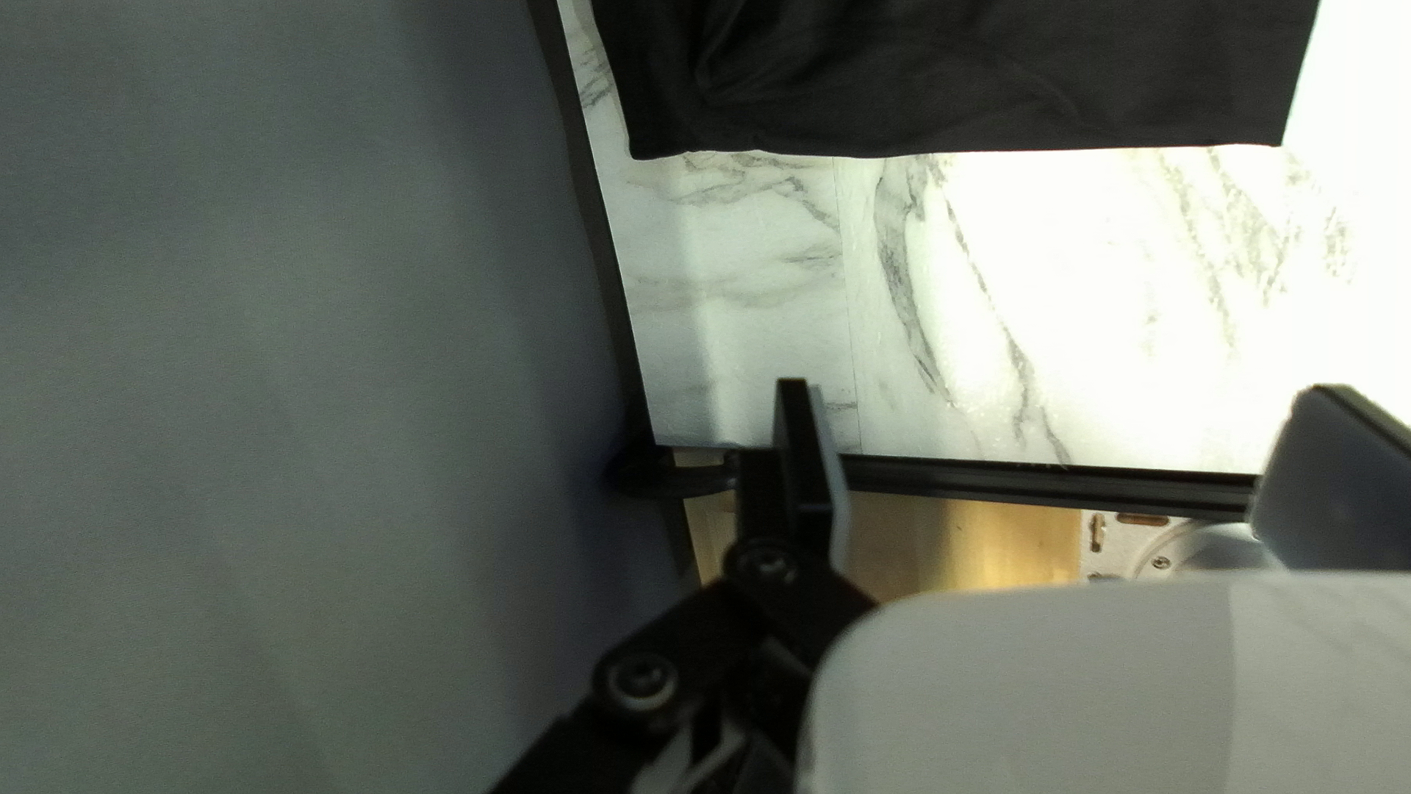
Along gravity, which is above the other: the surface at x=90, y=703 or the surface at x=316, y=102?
the surface at x=90, y=703
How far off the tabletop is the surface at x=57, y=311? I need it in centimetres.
30.5cm
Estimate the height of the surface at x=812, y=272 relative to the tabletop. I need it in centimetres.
0.0cm
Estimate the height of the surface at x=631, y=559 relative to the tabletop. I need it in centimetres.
3.8cm
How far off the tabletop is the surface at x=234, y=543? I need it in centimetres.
29.1cm
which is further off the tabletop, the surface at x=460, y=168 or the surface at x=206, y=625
the surface at x=206, y=625
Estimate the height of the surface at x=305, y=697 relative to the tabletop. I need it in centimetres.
29.7cm
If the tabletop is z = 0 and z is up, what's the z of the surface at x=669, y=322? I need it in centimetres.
0.0cm
